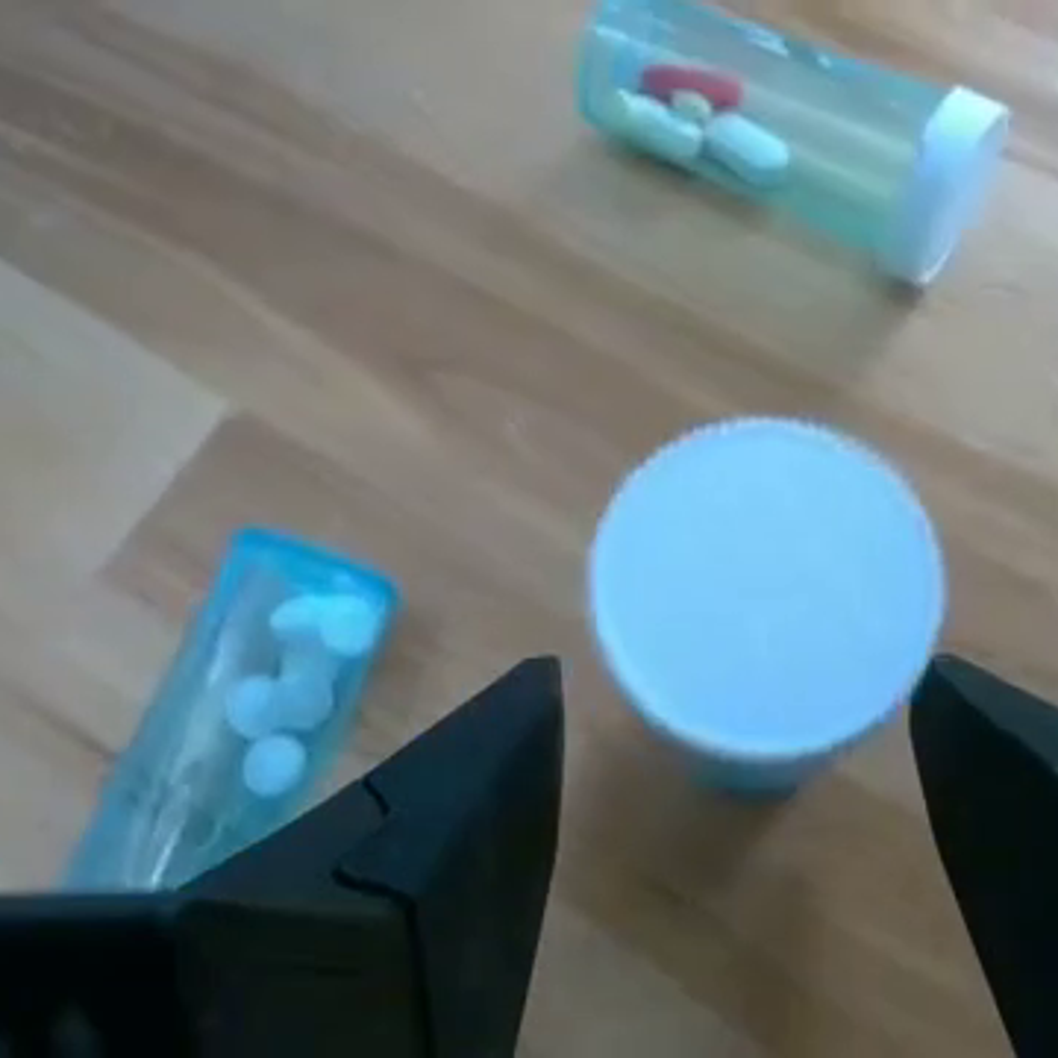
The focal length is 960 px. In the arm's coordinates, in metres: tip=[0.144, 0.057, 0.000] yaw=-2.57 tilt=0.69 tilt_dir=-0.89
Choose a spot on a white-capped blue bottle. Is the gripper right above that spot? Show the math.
White-capped blue bottle: pixel (856, 145)
Going straight down, the gripper lands at: (755, 691)
Gap right in the picture ~ 0.018 m
Gap up in the picture ~ 0.086 m
Picture right, in the arm's axes = (cos(yaw), sin(yaw)) = (cos(-2.57), sin(-2.57)) = (-0.841, -0.541)
Picture up, in the arm's axes = (-sin(yaw), cos(yaw)) = (0.541, -0.841)
Move = gap right * picture right + gap up * picture up = 0.018 * (-0.841, -0.541) + 0.086 * (0.541, -0.841) = (0.031, -0.082) m
Goal = tip + move = (0.144, 0.057) + (0.031, -0.082) = (0.175, -0.025) m
Distance to move = sqrt(0.031**2 + (-0.082)**2) = 0.088 m
Lined up (within 0.02 m)? 0.088 >= 0.02, so no
